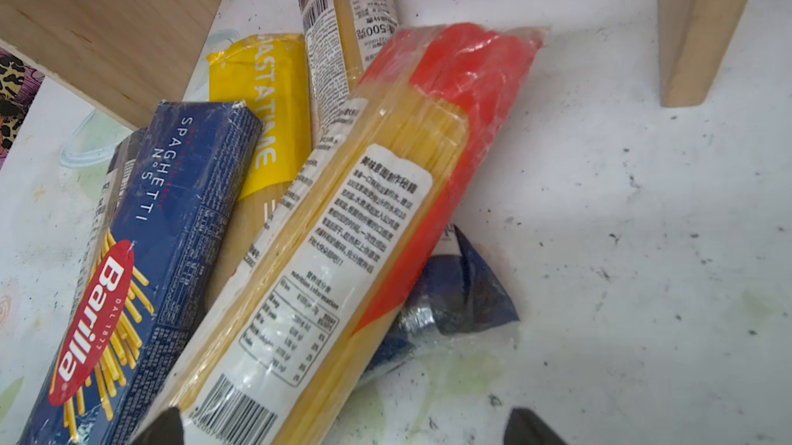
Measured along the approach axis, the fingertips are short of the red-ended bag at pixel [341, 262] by 6.5 cm.
